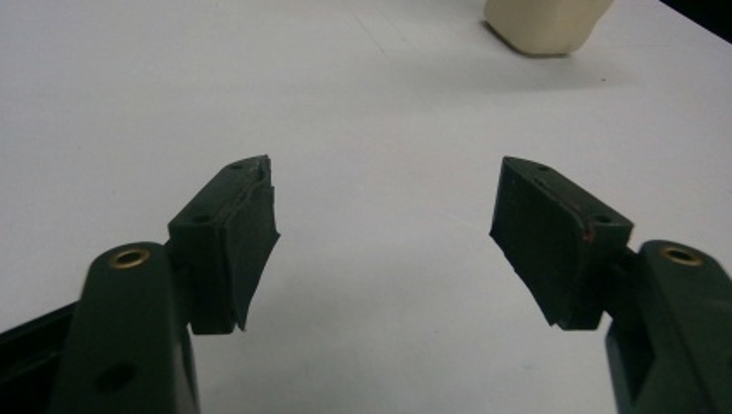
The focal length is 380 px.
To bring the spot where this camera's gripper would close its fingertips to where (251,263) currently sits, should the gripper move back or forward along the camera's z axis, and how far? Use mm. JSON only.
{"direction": "back", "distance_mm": 18}

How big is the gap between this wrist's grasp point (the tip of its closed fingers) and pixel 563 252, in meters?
0.05

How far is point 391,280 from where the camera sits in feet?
0.52

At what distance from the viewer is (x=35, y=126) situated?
0.562 ft

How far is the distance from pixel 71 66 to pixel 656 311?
27.0 cm

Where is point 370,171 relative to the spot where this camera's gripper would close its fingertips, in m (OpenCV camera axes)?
(-0.003, -0.014, 0.091)

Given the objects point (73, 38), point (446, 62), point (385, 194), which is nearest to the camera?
point (385, 194)

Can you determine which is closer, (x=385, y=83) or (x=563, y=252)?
(x=563, y=252)

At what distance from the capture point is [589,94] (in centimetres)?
31.6

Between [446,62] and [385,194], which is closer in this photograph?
[385,194]

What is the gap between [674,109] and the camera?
332 millimetres

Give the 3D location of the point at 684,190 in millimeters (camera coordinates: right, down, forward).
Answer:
(215, -11, 251)

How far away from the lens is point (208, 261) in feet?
0.25

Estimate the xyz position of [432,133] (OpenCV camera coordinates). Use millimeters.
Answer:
(41, -46, 233)

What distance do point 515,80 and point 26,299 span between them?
324mm

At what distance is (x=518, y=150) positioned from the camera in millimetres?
240

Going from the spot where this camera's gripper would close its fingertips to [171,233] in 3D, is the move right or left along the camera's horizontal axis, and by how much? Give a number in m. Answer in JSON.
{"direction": "left", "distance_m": 0.043}

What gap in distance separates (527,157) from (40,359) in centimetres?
24.2

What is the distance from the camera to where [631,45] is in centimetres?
41.7

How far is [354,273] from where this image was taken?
6.19 inches

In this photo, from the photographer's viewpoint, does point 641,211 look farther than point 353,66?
No

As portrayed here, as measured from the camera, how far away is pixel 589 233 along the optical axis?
7.5 cm

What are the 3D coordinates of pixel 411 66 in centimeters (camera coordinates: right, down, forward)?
(3.4, -10.6, 28.2)

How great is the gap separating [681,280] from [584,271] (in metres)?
0.02

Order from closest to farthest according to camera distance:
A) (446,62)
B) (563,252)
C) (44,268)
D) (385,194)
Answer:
(563,252) → (44,268) → (385,194) → (446,62)

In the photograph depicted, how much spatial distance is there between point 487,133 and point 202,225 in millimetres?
212
